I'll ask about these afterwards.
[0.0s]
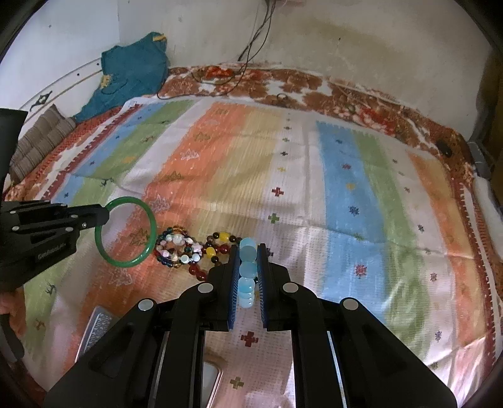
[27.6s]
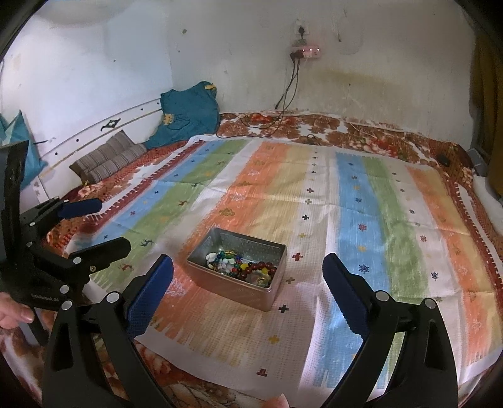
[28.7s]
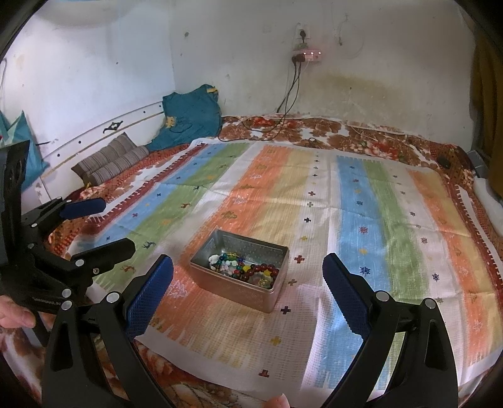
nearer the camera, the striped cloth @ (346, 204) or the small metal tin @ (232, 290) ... the small metal tin
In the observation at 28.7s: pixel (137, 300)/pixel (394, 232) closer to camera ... pixel (137, 300)
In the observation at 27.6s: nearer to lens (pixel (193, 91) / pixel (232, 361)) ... pixel (232, 361)
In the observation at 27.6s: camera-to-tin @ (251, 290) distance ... 25 centimeters
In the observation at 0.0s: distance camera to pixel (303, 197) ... 32 centimeters
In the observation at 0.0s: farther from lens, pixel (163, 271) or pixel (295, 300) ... pixel (163, 271)
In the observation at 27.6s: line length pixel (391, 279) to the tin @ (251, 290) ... 27 centimeters
